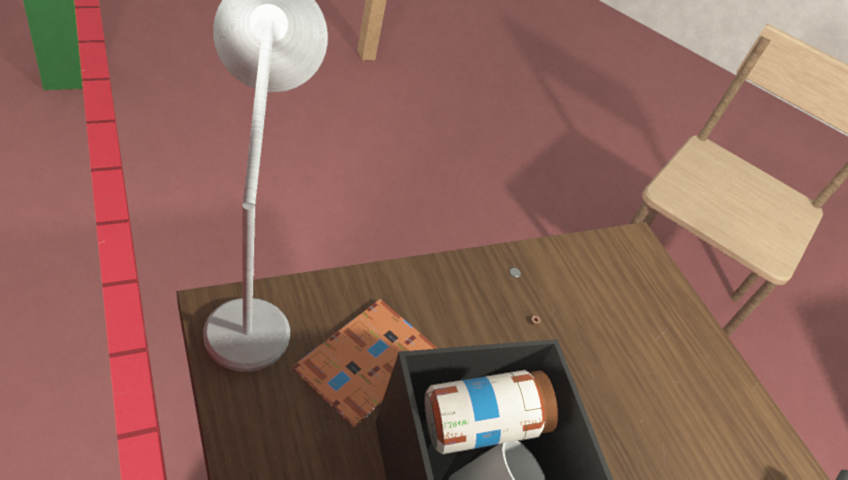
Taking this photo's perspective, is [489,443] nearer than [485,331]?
Yes

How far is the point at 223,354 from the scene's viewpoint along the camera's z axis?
3.018 ft

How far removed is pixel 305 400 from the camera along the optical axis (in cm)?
92.0

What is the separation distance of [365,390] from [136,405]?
1.838 feet

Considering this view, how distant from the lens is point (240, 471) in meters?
0.84

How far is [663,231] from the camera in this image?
256.7cm

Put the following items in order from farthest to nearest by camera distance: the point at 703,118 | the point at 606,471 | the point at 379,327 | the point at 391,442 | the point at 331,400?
the point at 703,118, the point at 379,327, the point at 331,400, the point at 391,442, the point at 606,471

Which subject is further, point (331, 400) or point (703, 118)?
point (703, 118)

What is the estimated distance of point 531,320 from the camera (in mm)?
1083

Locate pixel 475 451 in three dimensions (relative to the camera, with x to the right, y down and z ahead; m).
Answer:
(0.067, 0.276, 0.919)

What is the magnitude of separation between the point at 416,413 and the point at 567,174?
2045 mm

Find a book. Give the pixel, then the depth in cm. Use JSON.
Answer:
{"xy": [360, 361], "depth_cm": 96.6}

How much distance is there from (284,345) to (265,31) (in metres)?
0.42

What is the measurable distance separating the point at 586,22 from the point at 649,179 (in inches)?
44.43

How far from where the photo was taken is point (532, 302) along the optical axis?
111.4 centimetres

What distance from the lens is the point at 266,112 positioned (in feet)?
8.36

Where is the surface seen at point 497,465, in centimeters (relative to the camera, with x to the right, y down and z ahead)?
(7.9, 24.4, 76.1)

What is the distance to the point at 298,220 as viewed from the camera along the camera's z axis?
223.4cm
